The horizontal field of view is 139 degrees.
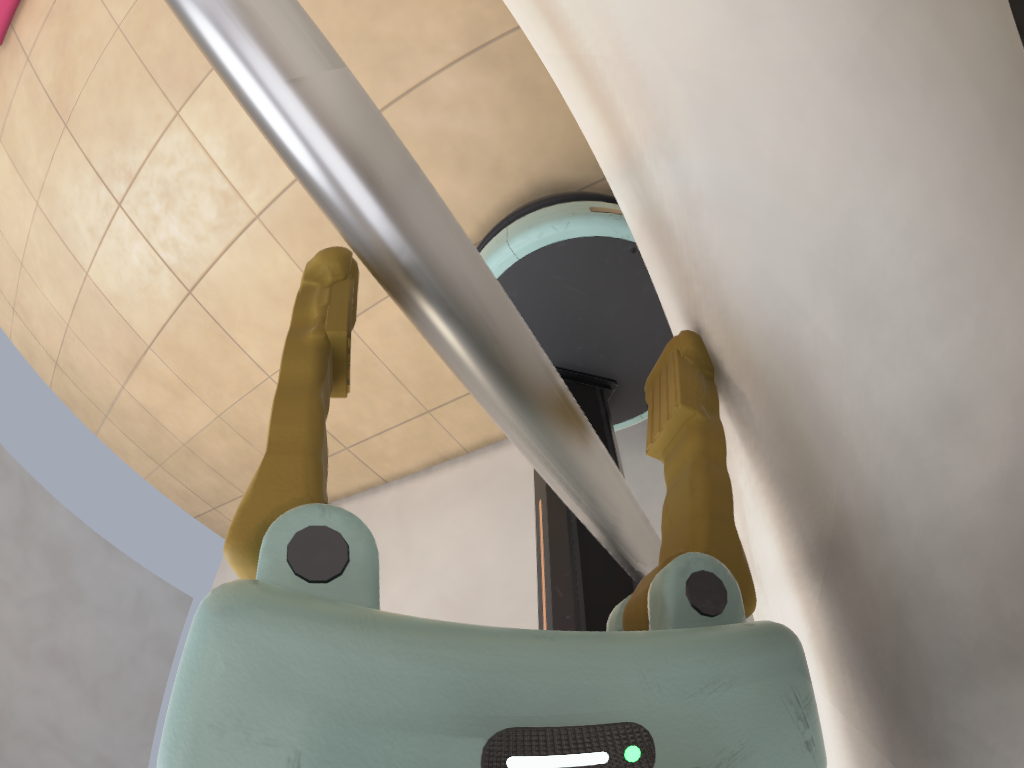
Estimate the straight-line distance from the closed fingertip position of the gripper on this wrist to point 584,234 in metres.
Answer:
0.447

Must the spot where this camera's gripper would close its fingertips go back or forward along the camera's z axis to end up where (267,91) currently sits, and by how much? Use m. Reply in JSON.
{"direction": "back", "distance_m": 0.080}

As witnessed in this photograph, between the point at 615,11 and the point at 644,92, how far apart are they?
1.5cm

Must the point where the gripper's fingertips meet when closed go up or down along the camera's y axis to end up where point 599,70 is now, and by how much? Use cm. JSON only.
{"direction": "up", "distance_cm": 4.5}

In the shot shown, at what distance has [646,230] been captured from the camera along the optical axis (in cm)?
14.4

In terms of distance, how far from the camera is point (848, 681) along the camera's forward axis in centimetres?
4.5

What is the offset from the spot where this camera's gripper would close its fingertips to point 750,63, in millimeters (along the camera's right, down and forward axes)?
(17, -4, -112)

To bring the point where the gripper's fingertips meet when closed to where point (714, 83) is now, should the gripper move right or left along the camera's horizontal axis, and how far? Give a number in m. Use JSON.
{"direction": "right", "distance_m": 0.018}

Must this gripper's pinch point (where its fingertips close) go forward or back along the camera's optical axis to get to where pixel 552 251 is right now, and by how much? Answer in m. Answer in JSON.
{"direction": "forward", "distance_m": 0.414}

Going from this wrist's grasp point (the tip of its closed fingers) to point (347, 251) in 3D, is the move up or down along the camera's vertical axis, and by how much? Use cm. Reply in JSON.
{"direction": "up", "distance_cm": 1.8}

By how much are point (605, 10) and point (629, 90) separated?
1.8 cm

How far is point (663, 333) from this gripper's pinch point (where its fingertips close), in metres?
0.553

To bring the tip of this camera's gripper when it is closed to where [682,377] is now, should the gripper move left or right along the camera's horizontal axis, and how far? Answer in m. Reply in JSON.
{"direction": "right", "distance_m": 0.049}

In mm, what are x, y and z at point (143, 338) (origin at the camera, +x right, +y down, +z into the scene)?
(-1031, -127, 862)

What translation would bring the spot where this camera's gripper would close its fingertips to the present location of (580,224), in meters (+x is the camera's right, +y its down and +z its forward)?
(0.089, -0.191, 0.392)

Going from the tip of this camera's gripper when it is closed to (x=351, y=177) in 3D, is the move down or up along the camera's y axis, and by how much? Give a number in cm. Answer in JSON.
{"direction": "up", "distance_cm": 1.8}

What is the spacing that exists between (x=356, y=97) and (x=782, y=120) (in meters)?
0.071

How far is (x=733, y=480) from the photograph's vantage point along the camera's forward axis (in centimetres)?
19.9

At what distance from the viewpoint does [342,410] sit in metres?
1.023

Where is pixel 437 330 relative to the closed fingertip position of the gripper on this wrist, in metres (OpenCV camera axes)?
(-0.017, 0.008, -0.046)
